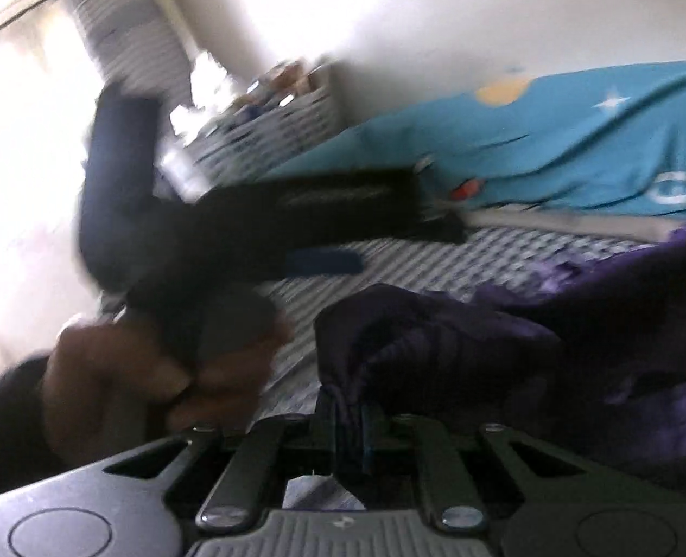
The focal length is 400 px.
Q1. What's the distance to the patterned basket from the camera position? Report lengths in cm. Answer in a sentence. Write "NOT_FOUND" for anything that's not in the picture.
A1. Judging by eye, the patterned basket is 78.2 cm from the camera.

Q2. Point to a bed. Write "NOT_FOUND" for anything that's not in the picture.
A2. (447, 263)

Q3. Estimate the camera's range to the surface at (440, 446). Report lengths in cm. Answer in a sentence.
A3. The surface at (440, 446) lies at roughly 7.8 cm from the camera.

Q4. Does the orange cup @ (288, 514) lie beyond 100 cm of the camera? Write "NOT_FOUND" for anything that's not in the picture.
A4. NOT_FOUND

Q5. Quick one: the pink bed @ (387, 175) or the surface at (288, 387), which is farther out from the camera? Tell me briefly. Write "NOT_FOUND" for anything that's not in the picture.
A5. NOT_FOUND

